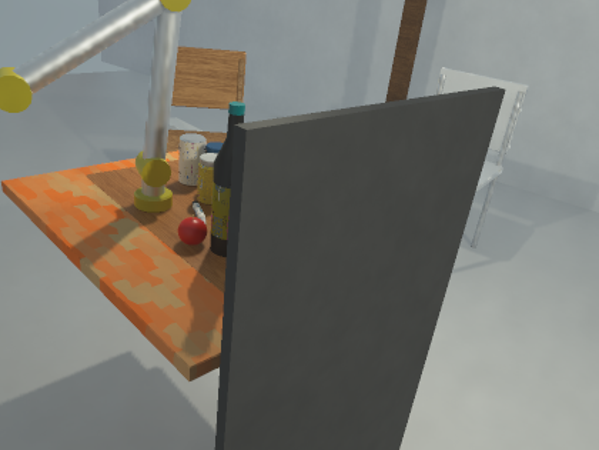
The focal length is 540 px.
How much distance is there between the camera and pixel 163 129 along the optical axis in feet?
3.825

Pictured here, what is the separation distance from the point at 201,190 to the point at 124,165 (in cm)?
31.8

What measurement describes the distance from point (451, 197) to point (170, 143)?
1783mm

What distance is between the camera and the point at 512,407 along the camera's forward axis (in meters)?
1.842

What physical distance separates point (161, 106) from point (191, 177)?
264 millimetres

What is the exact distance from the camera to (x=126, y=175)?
140.5 centimetres

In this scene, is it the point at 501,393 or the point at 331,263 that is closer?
the point at 331,263

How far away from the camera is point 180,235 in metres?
1.092

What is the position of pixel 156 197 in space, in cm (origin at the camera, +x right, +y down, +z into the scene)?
(-32.6, -6.1, 121.8)

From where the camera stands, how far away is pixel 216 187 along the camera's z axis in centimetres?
103.4

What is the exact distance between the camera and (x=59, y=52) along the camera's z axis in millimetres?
979

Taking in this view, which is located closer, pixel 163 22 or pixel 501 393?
pixel 163 22

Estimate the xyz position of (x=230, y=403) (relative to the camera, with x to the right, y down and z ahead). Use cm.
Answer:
(-9.3, 24.0, 71.5)

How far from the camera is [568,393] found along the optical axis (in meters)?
1.944

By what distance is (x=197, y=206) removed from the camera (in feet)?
4.084

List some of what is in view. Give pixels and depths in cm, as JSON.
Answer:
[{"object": "can", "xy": [190, 157], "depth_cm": 134.7}]

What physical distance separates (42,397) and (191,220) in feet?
3.114
